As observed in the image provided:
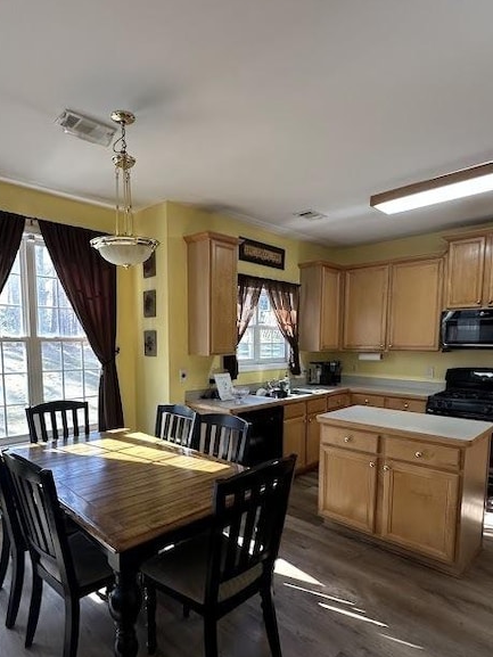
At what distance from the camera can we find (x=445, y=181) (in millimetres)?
3170

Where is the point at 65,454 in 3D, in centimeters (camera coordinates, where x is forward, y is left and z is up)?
(248, 116, -82)

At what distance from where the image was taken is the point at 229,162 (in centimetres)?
319

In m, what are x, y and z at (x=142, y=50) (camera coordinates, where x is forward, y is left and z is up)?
(1.99, 0.47, 1.22)

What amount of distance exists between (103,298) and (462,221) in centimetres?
388

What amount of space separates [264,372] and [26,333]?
2.63 m

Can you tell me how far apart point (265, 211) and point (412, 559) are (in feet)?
11.0

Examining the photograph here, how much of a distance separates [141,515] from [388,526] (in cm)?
194

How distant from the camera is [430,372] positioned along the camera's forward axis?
502cm

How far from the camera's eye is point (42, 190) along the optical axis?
3579 mm

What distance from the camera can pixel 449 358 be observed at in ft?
16.0

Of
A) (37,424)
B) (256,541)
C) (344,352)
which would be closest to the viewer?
(256,541)

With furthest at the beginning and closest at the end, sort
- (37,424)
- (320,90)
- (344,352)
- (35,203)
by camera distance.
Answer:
(344,352) > (35,203) > (37,424) > (320,90)

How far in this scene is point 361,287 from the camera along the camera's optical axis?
17.7 feet

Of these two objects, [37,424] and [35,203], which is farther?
[35,203]

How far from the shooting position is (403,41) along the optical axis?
1.99m

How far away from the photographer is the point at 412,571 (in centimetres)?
255

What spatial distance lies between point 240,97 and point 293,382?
356 cm

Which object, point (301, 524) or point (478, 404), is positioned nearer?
point (301, 524)

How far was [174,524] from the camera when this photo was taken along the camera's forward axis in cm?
157

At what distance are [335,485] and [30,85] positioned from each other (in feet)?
10.3

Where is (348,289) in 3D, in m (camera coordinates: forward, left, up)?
(5.49, -1.31, 0.45)

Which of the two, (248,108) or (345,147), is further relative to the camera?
(345,147)
